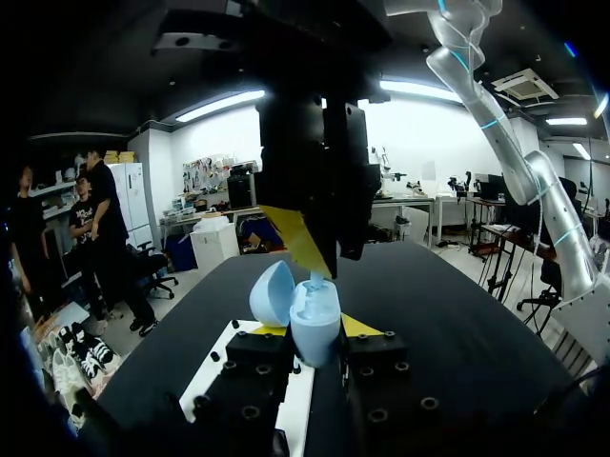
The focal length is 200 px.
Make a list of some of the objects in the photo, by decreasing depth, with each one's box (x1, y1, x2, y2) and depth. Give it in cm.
- black machine: [227, 164, 256, 209]; 255.6 cm
- blue bin: [166, 234, 197, 271]; 247.5 cm
- black machine: [447, 171, 472, 203]; 232.8 cm
- white box: [190, 223, 239, 276]; 204.8 cm

